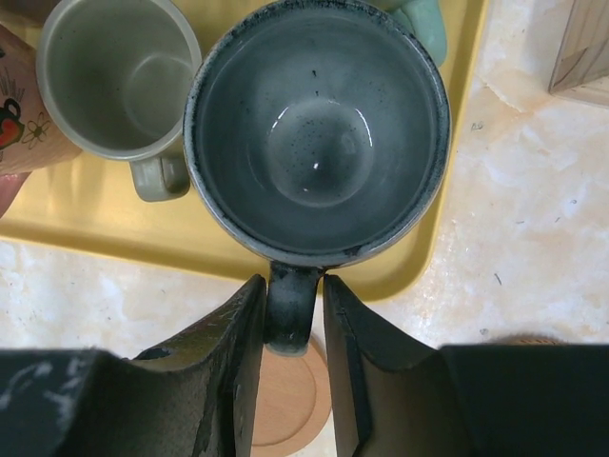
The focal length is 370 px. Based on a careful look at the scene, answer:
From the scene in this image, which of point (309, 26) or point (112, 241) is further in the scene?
point (112, 241)

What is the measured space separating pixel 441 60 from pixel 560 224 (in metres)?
0.117

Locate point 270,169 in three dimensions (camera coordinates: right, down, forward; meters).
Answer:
(-0.013, -0.023, 0.140)

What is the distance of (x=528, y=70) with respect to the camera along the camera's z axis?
187 millimetres

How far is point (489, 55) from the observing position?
0.187m

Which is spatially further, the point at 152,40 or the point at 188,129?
the point at 152,40

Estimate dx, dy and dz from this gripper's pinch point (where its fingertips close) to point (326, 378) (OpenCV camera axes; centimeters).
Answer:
(1.6, 6.2, 6.0)

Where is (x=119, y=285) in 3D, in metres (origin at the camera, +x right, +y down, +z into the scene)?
(-0.106, 0.031, 0.213)

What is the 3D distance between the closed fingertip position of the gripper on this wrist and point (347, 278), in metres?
0.062

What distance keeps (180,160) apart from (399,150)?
100mm

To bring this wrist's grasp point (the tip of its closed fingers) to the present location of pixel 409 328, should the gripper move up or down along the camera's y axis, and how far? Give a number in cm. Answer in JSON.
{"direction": "down", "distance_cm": 3.4}

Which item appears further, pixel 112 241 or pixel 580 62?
pixel 112 241

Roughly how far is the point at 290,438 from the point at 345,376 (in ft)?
0.527

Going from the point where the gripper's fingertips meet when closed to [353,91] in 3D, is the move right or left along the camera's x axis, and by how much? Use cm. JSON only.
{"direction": "right", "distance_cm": 2.1}

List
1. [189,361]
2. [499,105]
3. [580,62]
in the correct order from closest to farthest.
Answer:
[189,361] < [580,62] < [499,105]

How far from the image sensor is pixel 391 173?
0.429 ft

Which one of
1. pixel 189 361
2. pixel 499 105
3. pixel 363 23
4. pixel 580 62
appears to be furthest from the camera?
pixel 499 105

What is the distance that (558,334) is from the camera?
0.675 feet

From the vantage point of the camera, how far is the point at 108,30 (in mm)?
159

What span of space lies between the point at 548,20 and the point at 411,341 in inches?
7.49

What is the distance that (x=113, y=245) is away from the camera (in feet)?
0.673

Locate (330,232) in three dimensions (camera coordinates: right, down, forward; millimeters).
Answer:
(9, 0, 128)

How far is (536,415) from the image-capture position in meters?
0.031

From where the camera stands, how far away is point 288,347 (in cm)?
13.1

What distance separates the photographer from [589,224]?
0.197 metres

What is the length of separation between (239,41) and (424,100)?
0.193 feet

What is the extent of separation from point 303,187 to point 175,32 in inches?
3.39
